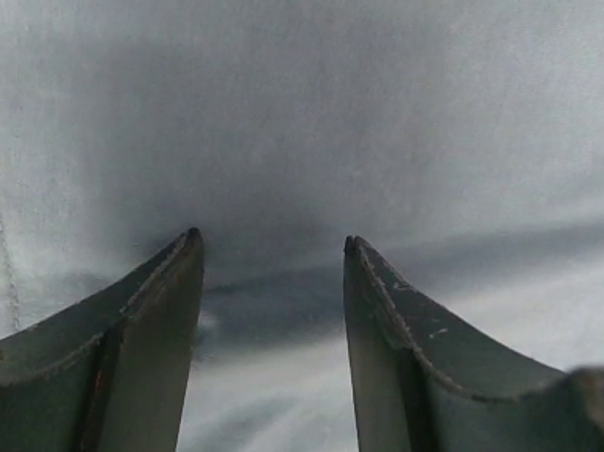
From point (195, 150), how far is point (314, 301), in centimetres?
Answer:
6.1 centimeters.
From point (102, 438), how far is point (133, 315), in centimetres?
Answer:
2.0 centimeters.
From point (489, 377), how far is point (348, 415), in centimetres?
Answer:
15.6 centimeters.
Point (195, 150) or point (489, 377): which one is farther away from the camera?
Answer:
Point (195, 150).
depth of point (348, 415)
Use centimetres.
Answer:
21.8 centimeters.
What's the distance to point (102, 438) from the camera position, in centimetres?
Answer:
7.9 centimeters.
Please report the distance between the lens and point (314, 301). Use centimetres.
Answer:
18.1 centimeters.
